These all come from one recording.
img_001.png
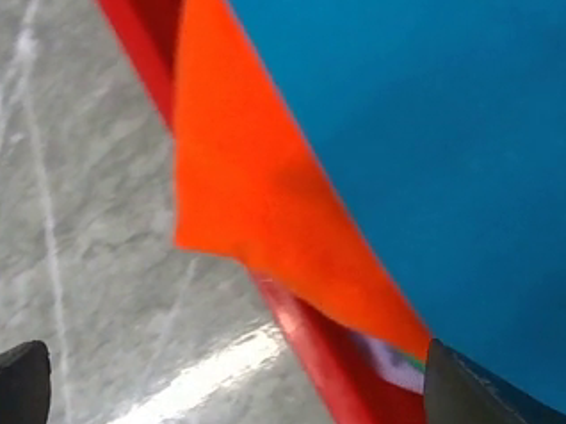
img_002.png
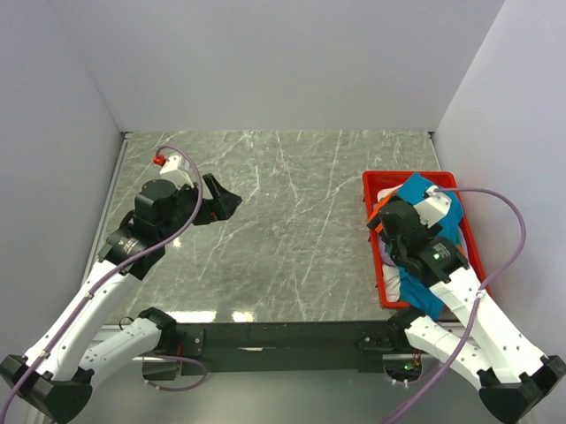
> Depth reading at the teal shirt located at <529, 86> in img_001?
It's 18.6 centimeters away.
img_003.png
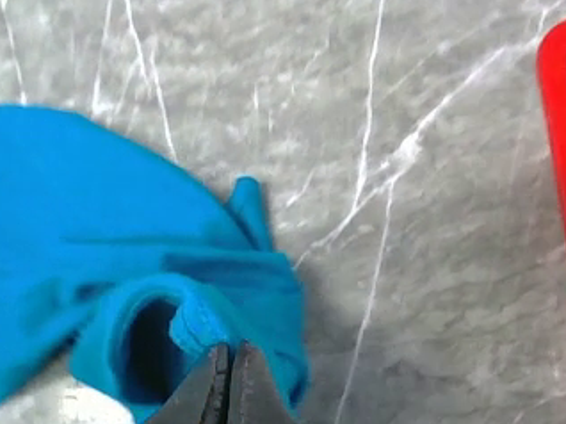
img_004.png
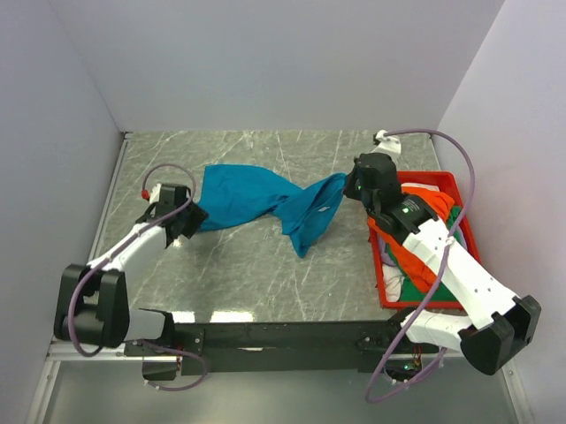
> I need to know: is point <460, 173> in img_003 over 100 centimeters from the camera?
No.
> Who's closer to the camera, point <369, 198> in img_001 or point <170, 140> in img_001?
Point <369, 198> in img_001 is nearer.
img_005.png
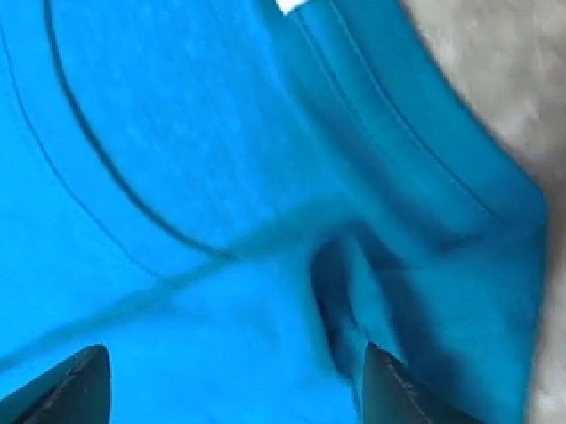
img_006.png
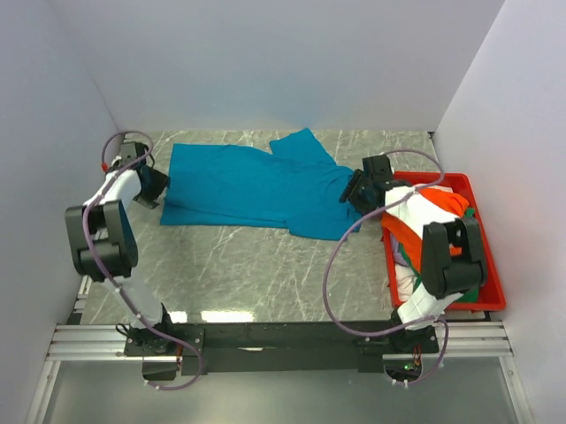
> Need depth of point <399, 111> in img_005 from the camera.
Point <399, 111> in img_005 sits about 17.6 centimeters away.
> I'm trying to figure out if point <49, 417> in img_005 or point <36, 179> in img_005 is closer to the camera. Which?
It looks like point <49, 417> in img_005 is nearer.
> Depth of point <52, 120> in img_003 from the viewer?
Looks like 49.8 centimeters.
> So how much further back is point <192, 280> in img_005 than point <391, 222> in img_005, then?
About 2.9 centimeters.
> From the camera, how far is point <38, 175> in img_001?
Its depth is about 39.8 centimeters.
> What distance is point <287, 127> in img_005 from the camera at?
18.8 centimeters.
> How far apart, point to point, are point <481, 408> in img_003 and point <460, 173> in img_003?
Best guess: 13.4 centimeters.
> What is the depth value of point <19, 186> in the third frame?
It's roughly 49.3 centimeters from the lens.
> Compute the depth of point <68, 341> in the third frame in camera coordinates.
I'd estimate 44.5 centimeters.
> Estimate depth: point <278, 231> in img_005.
It's about 19.8 centimeters away.
